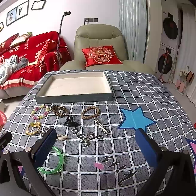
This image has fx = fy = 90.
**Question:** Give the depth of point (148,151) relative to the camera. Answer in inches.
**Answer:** ~2.6 in

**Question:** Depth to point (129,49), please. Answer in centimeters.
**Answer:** ~126.2 cm

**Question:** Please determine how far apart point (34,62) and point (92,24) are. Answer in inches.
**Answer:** ~44.7 in

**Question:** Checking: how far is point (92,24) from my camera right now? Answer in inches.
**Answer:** ~43.3 in

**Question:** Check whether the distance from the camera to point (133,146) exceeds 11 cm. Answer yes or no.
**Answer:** Yes

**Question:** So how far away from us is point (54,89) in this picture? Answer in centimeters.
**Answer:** ~38.6 cm

